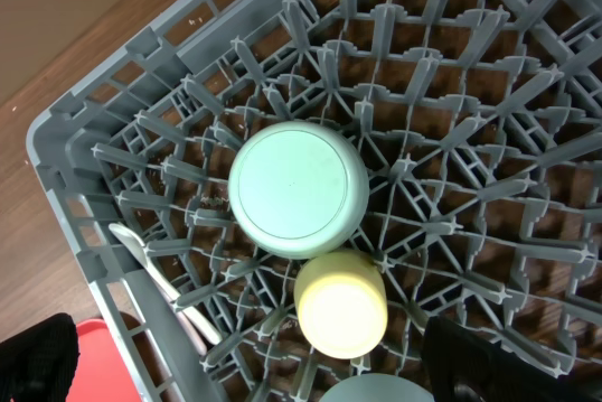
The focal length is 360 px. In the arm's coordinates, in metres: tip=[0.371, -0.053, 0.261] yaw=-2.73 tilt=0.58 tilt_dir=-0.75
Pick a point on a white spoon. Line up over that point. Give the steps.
White spoon: at (132, 241)
Going straight down, the gripper lands at: (310, 273)
Error right in the image ≈ -0.178 m
Error up in the image ≈ 0.020 m
Image right, in the arm's axes = (cos(yaw), sin(yaw)) = (cos(-2.73), sin(-2.73)) = (-0.916, -0.400)
Image up, in the arm's axes = (-sin(yaw), cos(yaw)) = (0.400, -0.916)
Move = error right × image right + error up × image up = -0.178 × (-0.916, -0.400) + 0.020 × (0.400, -0.916) = (0.171, 0.053) m
Target = tip + move = (0.371, -0.053) + (0.171, 0.053) = (0.542, 0.000) m
Distance to move = √(0.171² + 0.053²) = 0.179 m
Lined up before the move (within 0.02 m)? 0.179 ≥ 0.02, so no
